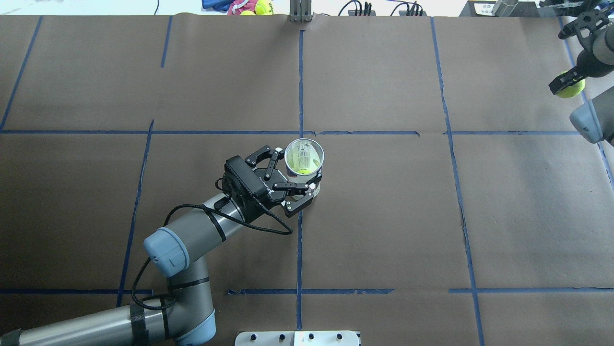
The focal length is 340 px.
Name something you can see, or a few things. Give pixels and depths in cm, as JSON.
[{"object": "tennis balls beside cloth", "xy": [262, 7], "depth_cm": 111.3}, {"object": "pink cloth", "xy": [238, 6], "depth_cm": 115.7}, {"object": "blue cloth", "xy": [219, 6], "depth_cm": 117.7}, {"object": "aluminium frame post", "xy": [300, 10], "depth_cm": 99.2}, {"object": "small metal cylinder", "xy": [503, 7], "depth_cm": 106.4}]
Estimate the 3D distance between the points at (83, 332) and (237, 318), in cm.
29.5
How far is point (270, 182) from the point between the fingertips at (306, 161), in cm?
9.4
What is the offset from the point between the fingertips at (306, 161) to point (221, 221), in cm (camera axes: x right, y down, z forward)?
-14.0, 10.4, -12.4
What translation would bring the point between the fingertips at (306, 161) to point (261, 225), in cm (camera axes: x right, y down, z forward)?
-11.2, 15.2, 13.8
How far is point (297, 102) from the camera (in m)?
0.930
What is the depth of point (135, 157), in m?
0.864
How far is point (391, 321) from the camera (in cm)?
73.5
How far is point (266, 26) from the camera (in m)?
1.025
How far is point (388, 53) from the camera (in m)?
0.989
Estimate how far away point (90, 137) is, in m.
0.889
